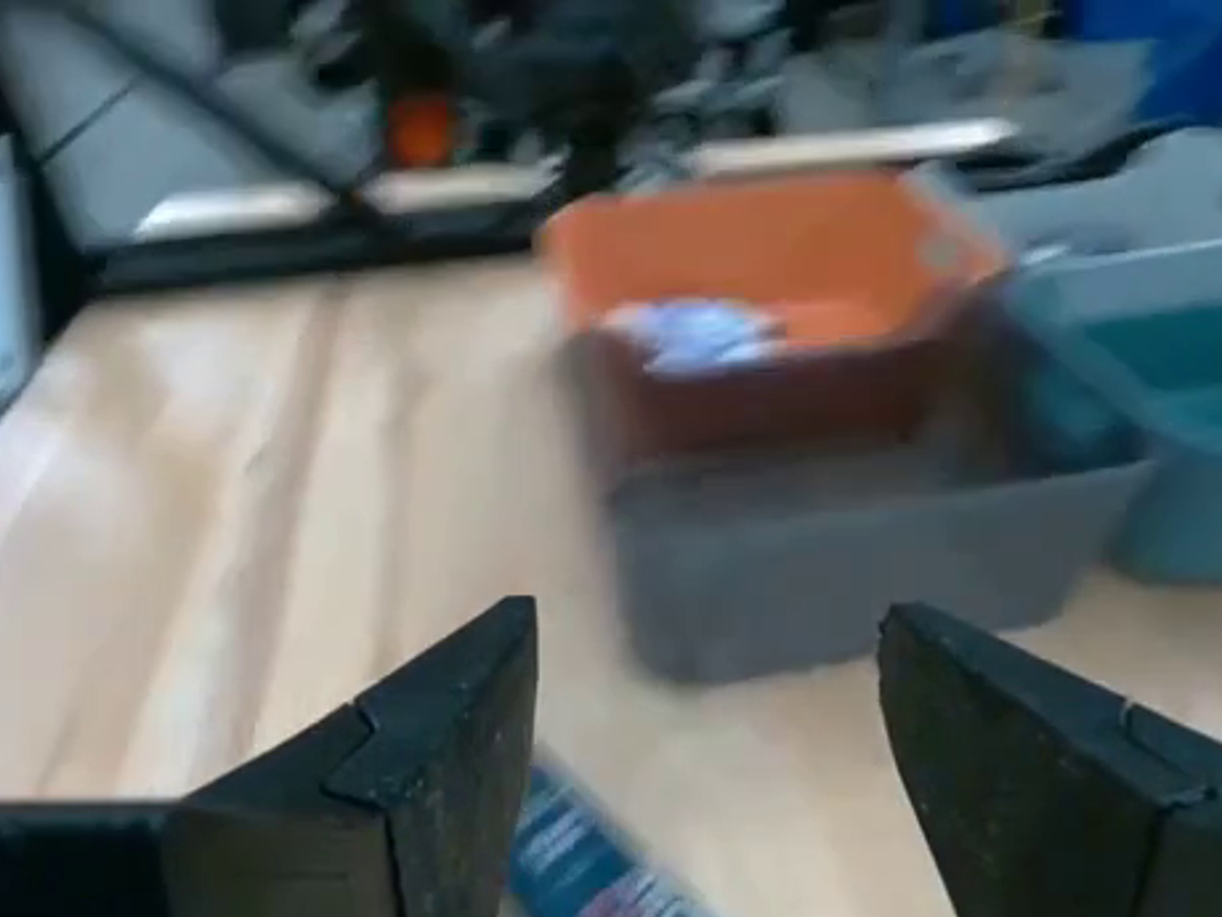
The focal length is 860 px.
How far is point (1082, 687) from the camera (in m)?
0.078
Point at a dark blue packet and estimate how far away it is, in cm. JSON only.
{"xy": [601, 905], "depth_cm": 24.3}
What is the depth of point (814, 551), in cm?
27.0
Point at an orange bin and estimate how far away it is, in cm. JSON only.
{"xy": [838, 251], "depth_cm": 50.0}
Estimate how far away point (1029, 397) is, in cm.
35.8
